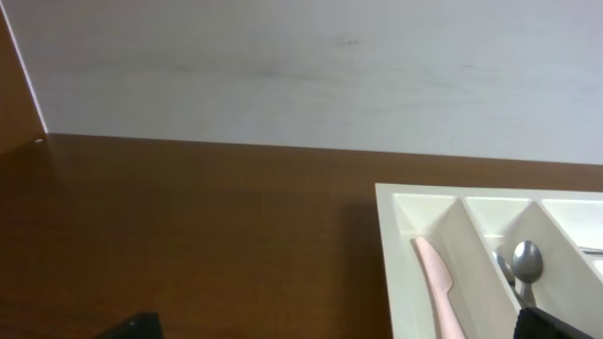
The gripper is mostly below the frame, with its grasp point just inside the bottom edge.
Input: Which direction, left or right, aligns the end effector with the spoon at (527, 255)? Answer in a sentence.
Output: To grasp the spoon at (527, 255), the jaws have to slide right.
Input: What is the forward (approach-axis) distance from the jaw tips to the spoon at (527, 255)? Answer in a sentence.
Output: Depth-wise, along the approach, the spoon at (527, 255) lies in front of the fingers by 24.6 cm.
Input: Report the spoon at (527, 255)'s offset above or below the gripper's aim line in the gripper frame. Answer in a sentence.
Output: In the tool frame, the vertical correction needed to align with the spoon at (527, 255) is 14.8 cm down.
